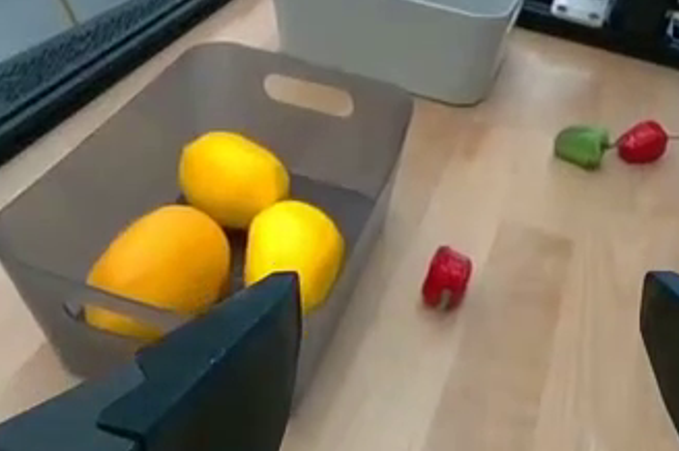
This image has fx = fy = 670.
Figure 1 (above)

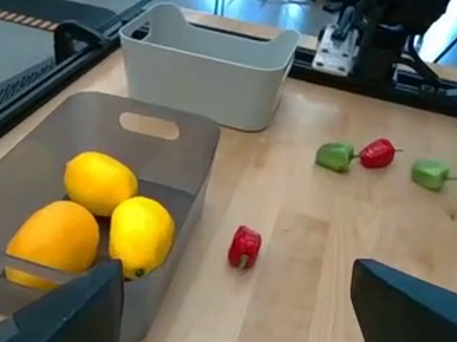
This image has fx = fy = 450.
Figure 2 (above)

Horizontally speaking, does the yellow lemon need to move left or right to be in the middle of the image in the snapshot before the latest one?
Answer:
Right
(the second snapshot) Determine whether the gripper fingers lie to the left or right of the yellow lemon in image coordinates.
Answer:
Right
